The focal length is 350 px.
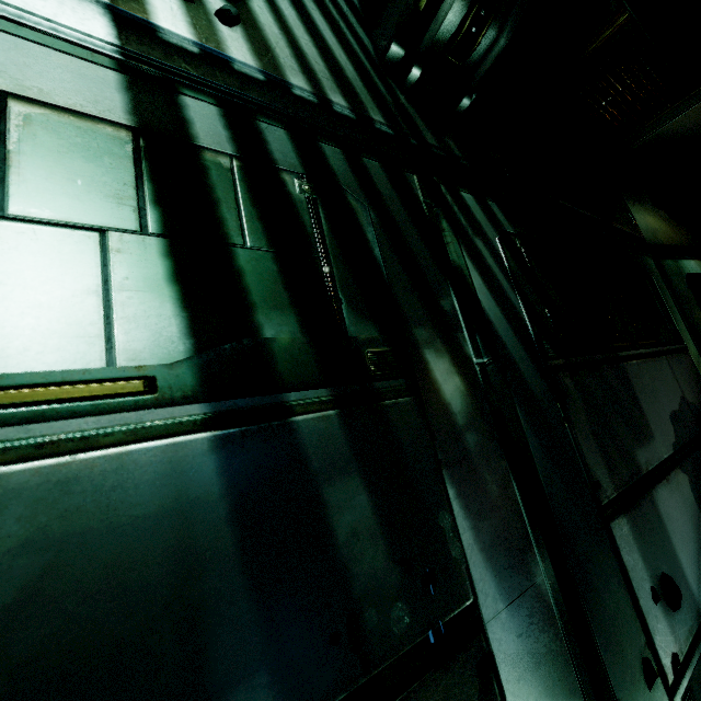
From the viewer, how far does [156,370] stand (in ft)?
2.58

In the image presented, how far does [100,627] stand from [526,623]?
121 cm

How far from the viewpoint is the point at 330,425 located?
3.21 ft

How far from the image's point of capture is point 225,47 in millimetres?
1267

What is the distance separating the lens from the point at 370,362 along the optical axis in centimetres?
113

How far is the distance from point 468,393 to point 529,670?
0.87 metres

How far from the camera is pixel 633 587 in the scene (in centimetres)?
151

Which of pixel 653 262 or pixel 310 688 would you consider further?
pixel 653 262

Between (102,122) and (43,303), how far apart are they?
543 mm

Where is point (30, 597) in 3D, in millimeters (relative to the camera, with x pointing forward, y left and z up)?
(573, 524, -404)

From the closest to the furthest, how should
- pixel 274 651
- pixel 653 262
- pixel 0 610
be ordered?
pixel 0 610 < pixel 274 651 < pixel 653 262

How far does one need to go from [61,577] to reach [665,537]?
252cm

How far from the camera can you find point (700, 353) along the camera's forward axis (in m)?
3.52

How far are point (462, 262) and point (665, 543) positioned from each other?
1.78m

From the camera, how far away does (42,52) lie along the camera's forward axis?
896 millimetres

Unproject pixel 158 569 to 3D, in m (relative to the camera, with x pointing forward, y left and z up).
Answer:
(0.67, 0.37, -0.42)

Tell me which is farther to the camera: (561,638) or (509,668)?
(561,638)

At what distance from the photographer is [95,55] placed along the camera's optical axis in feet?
3.20

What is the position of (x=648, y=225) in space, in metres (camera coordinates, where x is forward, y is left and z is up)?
(4.11, -3.50, 1.47)

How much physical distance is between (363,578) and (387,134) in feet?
5.89

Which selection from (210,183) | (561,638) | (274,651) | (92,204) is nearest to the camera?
(274,651)

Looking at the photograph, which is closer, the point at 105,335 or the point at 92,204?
the point at 105,335

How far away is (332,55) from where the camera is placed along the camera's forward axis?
1.64 meters
